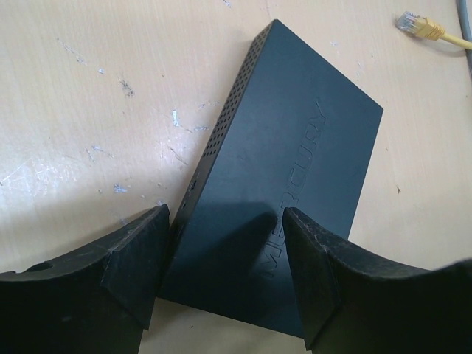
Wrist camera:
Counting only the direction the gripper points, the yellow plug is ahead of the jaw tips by 17.3 cm.
